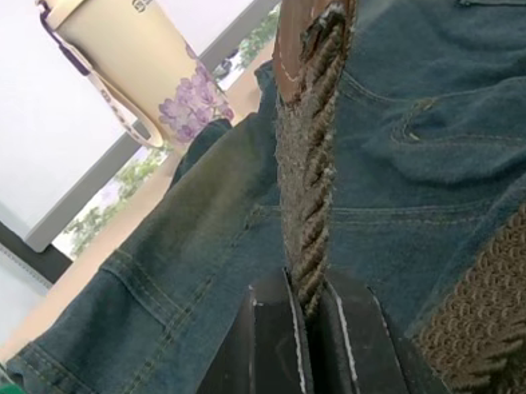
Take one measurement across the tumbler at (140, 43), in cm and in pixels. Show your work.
True size ≈ 7.7 cm
Endpoints: (91, 79), (172, 22)
Size in pixels = √((172 − 91)² + (79 − 22)²) = 99 px
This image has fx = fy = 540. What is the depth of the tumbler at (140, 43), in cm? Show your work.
Depth = focal length × true size / size in pixels = 540 × 7.7 / 99 = 42.0 cm
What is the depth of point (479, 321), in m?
0.145
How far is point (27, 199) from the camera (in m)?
0.700
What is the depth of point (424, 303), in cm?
18.5
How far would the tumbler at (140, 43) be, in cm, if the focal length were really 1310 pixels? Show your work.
Depth = focal length × true size / size in pixels = 1310 × 7.7 / 99 = 101.9 cm
